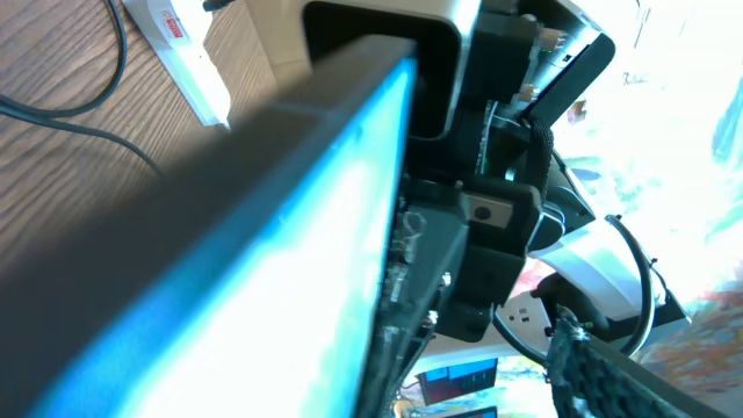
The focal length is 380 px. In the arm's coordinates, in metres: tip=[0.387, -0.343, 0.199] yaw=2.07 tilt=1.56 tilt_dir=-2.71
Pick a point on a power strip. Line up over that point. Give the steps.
Power strip: pixel (174, 21)
Going straight down, the gripper lands at: (368, 343)
Gap right in the image ≈ -0.089 m
Gap up in the image ≈ 0.317 m
Image right, in the arm's axes = (cos(yaw), sin(yaw)) = (cos(2.07), sin(2.07)) = (-0.479, 0.878)
Image up, in the arm's axes = (-sin(yaw), cos(yaw)) = (-0.878, -0.479)
Move = gap right · image right + gap up · image up = -0.089 · (-0.479, 0.878) + 0.317 · (-0.878, -0.479) = (-0.236, -0.230) m
Goal = tip + move = (0.387, -0.343) + (-0.236, -0.230) = (0.151, -0.573) m
Distance to move = √((-0.236)² + (-0.230)²) = 0.330 m
Lined up before the move (within 0.02 m)? 0.330 ≥ 0.02, so no
